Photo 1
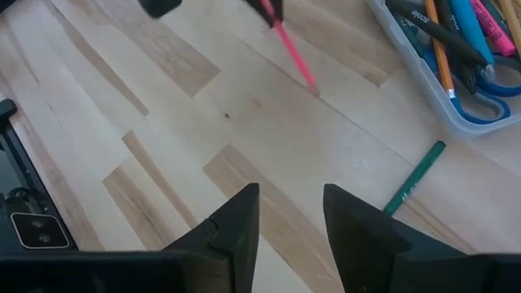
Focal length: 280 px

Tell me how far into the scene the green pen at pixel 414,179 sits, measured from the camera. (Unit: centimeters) approx. 23.1 cm
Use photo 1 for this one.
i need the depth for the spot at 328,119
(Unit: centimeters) approx. 26.9 cm
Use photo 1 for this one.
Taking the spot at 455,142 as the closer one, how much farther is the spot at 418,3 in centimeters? approx. 4.6 cm
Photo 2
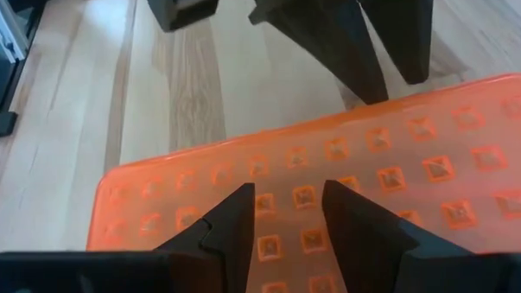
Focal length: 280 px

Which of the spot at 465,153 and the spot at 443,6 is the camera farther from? the spot at 443,6
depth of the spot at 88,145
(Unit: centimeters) approx. 20.0 cm
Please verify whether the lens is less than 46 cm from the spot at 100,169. yes
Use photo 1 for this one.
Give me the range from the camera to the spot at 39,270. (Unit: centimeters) approx. 3.5 cm
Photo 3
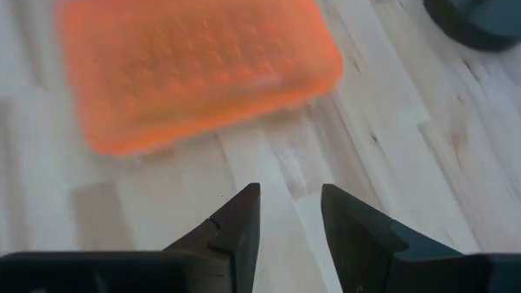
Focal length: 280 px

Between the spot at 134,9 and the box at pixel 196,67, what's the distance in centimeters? approx. 7.1 cm
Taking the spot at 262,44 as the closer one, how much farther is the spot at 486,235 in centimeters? approx. 4.3 cm
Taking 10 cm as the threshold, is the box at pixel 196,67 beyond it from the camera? yes
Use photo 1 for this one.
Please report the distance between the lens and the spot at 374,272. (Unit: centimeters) approx. 6.7 cm
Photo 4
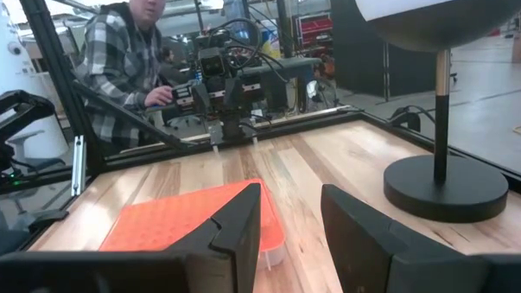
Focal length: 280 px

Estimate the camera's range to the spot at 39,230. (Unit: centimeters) approx. 50.9 cm
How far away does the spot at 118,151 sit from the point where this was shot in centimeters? approx. 86.0 cm
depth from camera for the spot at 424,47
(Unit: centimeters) approx. 32.7 cm
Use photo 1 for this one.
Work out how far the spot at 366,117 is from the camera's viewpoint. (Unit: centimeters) approx. 26.1 cm
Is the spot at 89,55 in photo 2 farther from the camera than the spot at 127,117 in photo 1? no
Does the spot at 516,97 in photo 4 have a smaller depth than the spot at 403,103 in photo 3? no
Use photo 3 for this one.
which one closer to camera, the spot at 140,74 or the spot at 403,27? the spot at 140,74
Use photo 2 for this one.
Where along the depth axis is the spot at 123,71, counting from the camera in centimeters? approx. 22.2 cm
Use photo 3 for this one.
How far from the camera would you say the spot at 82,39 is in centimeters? approx. 20.9 cm
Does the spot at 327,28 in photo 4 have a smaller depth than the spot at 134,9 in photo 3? no
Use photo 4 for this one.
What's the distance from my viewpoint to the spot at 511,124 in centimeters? approx. 243.7 cm
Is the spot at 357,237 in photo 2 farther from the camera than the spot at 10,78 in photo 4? no
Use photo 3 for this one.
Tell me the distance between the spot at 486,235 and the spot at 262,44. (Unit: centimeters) approx. 27.8 cm
